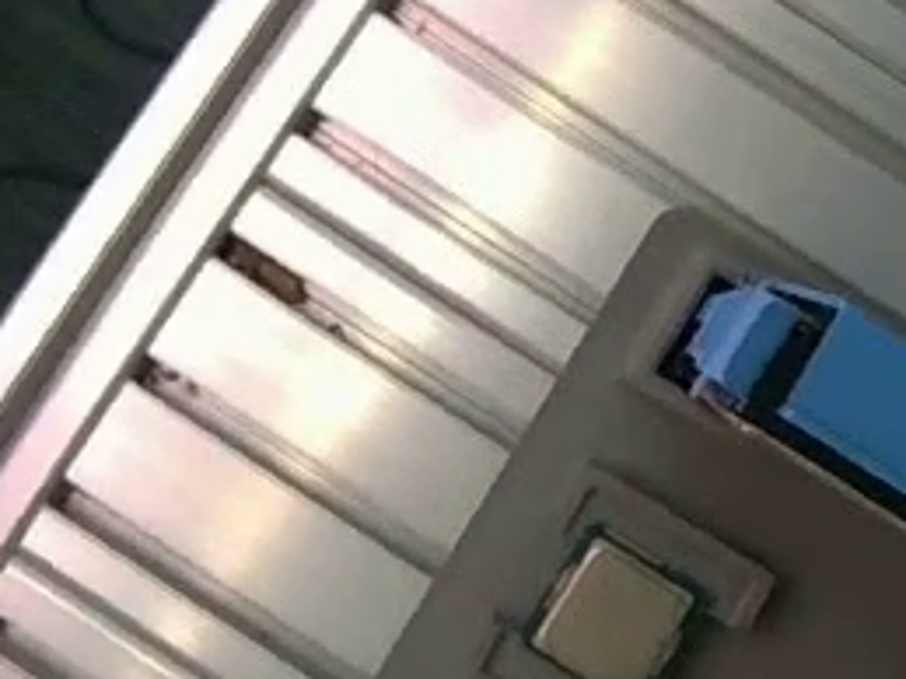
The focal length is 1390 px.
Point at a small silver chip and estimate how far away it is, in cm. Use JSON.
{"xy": [610, 628], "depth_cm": 35.3}
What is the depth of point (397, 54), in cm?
37.8
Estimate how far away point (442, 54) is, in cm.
38.1
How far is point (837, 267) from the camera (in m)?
0.38
